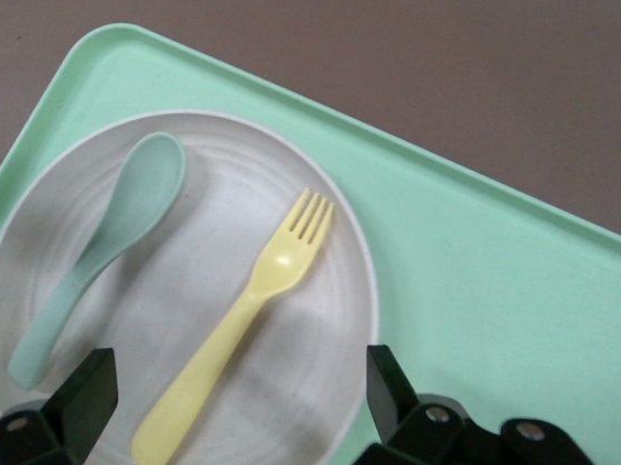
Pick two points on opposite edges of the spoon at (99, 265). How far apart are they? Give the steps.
Actual size ≈ 14.2 cm
Edges: (28, 388), (175, 136)
Apparent size = √((175 − 28)² + (388 − 136)²) = 292 px
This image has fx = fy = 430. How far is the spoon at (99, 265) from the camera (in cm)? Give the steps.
Depth = focal length × actual size / apparent size = 430 × 14.2 / 292 = 20.9 cm
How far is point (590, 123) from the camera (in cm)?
22.3
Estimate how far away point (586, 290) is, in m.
0.204
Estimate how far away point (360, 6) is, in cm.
25.5
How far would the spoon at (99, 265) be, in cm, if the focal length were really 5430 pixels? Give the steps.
Depth = focal length × actual size / apparent size = 5430 × 14.2 / 292 = 264.1 cm
